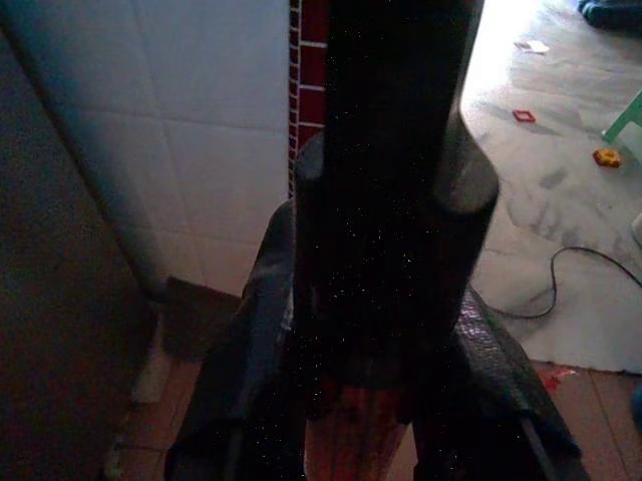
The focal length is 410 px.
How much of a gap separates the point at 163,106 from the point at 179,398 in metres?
0.551

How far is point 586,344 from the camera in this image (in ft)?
2.997

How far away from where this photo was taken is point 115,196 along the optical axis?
67.8cm

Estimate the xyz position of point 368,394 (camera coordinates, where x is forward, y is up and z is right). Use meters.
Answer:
(0.068, -0.026, 0.007)

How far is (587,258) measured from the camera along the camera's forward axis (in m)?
1.081

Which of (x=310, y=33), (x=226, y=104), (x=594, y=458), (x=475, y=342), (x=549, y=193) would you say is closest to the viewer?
(x=475, y=342)

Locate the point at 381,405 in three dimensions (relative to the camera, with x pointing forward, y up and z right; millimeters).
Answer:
(71, -29, 10)

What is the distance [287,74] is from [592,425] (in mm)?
873

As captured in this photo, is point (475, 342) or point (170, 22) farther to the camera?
point (170, 22)

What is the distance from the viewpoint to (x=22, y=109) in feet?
1.395

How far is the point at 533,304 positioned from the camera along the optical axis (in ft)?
3.195

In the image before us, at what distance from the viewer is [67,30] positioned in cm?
48.2

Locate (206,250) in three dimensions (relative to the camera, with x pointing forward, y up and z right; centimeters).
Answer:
(74.3, -1.9, -21.3)

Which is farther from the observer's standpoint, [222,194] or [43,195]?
[222,194]

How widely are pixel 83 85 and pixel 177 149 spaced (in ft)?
0.448

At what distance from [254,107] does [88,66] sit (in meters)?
0.213

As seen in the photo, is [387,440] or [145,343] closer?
[387,440]

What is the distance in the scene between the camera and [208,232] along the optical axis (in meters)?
0.706

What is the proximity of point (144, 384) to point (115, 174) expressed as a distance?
386 mm

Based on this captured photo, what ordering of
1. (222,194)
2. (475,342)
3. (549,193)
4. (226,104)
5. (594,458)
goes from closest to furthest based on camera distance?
(475,342) < (226,104) < (222,194) < (594,458) < (549,193)

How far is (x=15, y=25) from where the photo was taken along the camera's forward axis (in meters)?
0.487

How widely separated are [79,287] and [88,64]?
0.287 meters

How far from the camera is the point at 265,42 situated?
0.449 metres
